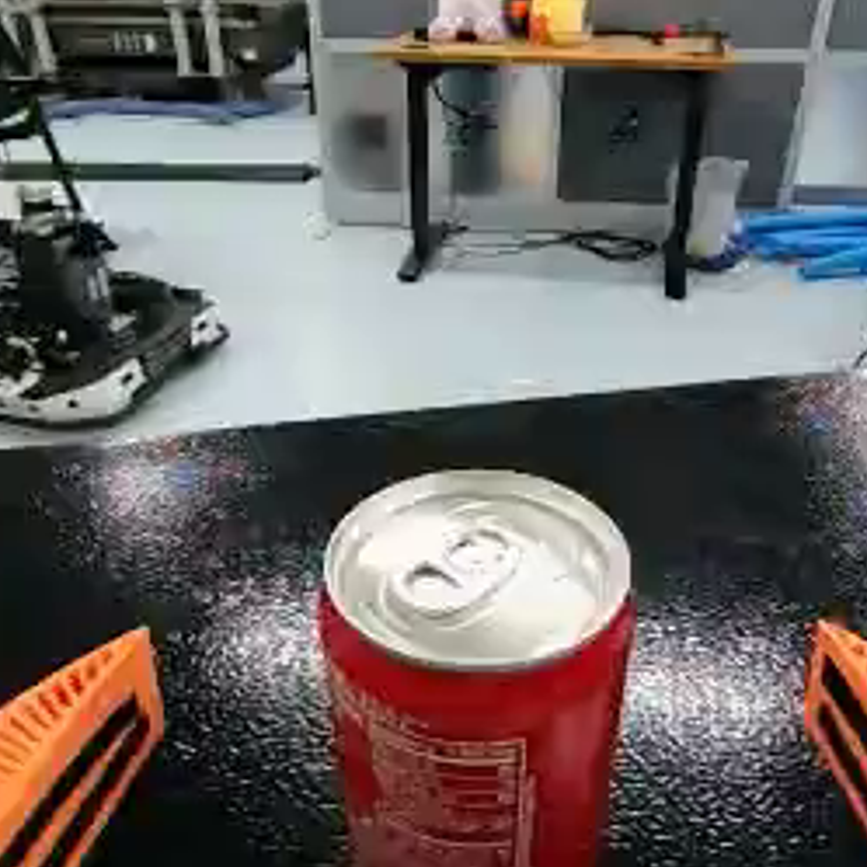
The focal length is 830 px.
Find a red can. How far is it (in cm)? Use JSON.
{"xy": [478, 618], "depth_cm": 13.7}
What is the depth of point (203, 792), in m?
0.23
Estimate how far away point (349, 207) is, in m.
3.24
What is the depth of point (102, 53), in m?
4.91
